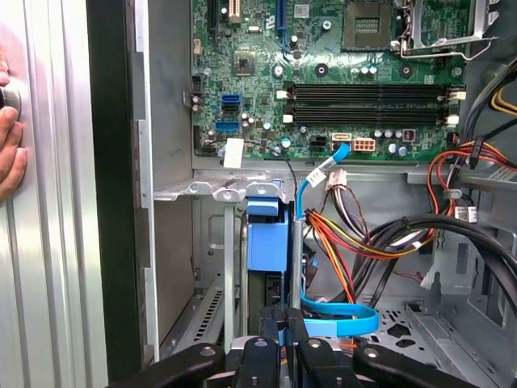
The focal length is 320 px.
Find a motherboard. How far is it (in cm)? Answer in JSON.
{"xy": [296, 77], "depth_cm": 29.1}
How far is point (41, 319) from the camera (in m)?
0.37
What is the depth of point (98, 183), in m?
0.16
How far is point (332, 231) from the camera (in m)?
0.26
